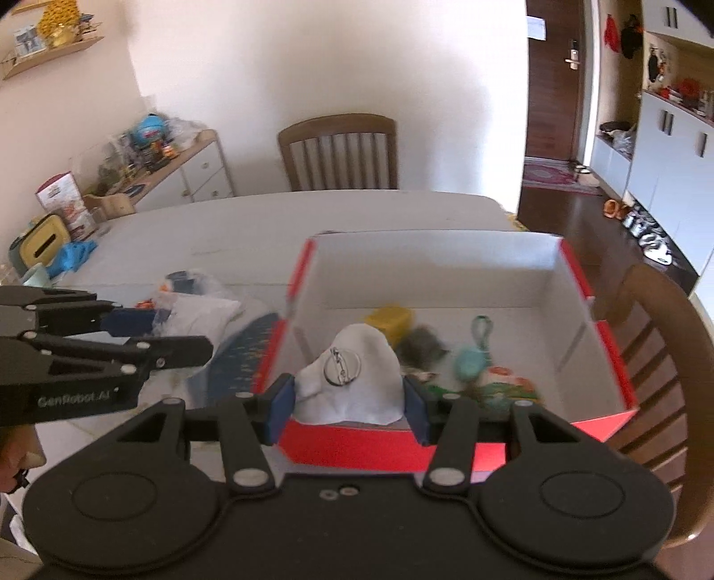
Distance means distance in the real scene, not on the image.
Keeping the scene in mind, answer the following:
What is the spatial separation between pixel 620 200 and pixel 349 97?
215.0 cm

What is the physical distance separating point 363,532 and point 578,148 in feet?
10.990

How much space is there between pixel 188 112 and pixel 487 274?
1450 millimetres

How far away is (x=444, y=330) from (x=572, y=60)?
3.015 meters

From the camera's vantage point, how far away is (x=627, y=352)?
17.01 inches

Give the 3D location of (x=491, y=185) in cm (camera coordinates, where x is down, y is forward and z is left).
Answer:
(-50.1, 125.1, -60.1)

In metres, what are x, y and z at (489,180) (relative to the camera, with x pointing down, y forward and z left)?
(-0.521, 1.238, -0.585)

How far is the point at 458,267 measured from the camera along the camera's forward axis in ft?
1.165

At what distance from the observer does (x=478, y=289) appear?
37.0 cm

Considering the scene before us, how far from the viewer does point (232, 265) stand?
53.2 centimetres

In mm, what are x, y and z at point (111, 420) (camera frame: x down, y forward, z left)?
(150, 332, 309)

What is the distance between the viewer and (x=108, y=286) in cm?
56.4

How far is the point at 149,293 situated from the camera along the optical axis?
0.516 meters

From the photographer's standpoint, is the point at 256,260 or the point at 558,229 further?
the point at 558,229

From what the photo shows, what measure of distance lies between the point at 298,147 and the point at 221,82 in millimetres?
464

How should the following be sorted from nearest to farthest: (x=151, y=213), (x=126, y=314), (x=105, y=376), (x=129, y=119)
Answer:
(x=105, y=376) → (x=126, y=314) → (x=151, y=213) → (x=129, y=119)

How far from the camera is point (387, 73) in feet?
3.285

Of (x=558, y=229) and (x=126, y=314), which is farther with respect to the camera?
(x=558, y=229)

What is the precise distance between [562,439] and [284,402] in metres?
0.093

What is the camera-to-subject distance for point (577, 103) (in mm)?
1975

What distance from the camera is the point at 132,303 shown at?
50.2 cm

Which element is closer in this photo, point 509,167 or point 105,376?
point 105,376

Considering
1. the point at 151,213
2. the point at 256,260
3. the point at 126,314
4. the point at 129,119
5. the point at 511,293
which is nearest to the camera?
the point at 126,314
